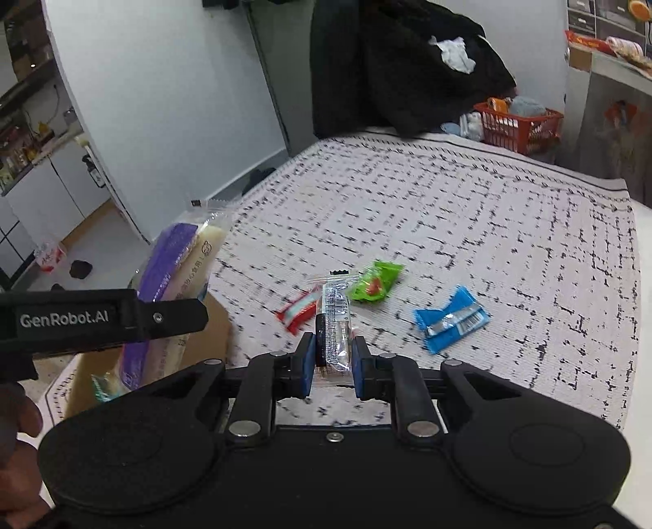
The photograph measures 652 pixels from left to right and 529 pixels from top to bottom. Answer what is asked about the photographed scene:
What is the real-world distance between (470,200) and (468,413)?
39.7 cm

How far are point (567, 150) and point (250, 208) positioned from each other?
2.197 ft

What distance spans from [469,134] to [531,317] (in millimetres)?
422

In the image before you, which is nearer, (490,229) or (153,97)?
(490,229)

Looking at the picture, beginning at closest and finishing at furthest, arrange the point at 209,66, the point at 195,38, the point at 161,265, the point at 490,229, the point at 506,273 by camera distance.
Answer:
the point at 161,265 → the point at 506,273 → the point at 490,229 → the point at 195,38 → the point at 209,66

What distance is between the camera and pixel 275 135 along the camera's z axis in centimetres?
158.8

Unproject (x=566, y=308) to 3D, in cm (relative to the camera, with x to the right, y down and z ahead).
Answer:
(24.0, 4.2, 24.6)

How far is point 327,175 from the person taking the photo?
52.4 centimetres

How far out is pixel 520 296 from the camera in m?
0.27

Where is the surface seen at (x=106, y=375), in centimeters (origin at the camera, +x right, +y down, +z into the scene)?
(-26.1, 12.3, 26.0)

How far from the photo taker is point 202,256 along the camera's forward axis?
0.485ft

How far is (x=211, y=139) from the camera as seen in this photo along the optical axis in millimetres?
1311

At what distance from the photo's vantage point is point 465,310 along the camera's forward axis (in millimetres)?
266

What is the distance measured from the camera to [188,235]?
0.15 m

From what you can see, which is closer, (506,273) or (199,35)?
(506,273)

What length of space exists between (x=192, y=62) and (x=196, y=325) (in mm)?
1468

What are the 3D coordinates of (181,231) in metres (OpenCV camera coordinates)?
(-0.084, -0.020, 0.152)

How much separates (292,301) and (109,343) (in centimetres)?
27.6

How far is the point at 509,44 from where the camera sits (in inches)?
22.97

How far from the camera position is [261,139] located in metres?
1.53

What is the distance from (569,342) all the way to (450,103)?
54.5 cm

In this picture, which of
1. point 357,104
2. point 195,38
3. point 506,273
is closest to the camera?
point 506,273

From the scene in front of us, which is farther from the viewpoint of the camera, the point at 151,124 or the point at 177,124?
the point at 177,124
